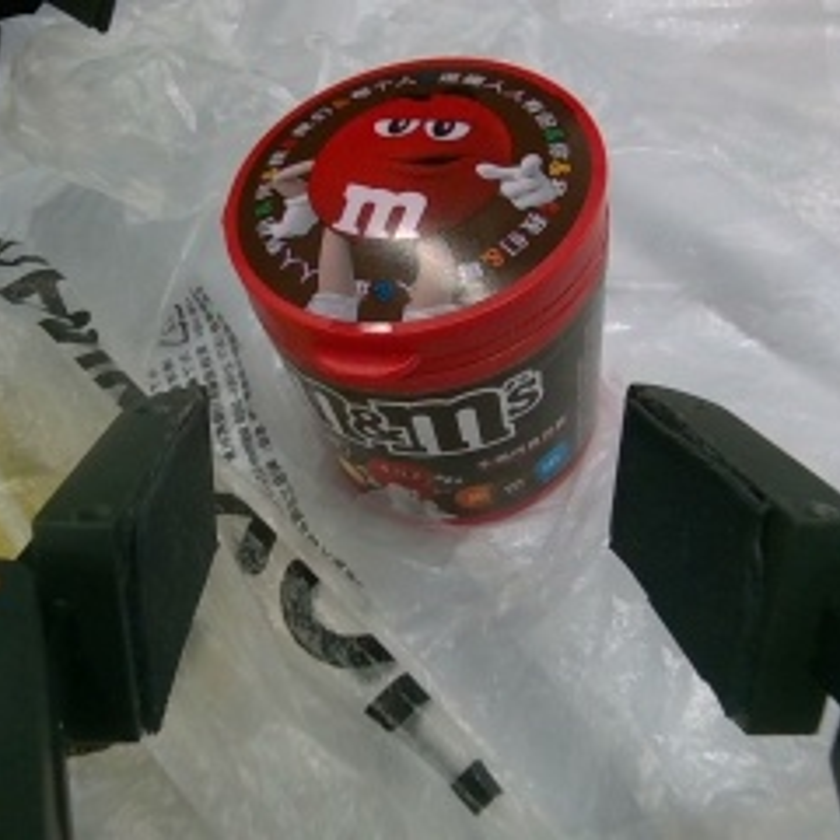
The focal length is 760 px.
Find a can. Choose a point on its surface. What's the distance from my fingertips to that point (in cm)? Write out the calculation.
Where the fingertips would meet: pixel (433, 463), depth ≈ 11.2 cm
Can: pixel (418, 201), depth ≈ 12.0 cm
Ahead = object depth − fingertip depth = 12.0 − 11.2 = 0.8 cm
Right of the fingertips ≈ -0.2 cm
Down from the fingertips ≈ -4.1 cm
Straight-line distance = √(ahead² + right² + down²) = √(0.8² + (-0.2)² + (-4.1)²) = 4.2 cm
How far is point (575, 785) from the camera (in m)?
0.139
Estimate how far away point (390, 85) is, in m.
0.140
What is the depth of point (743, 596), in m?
0.074
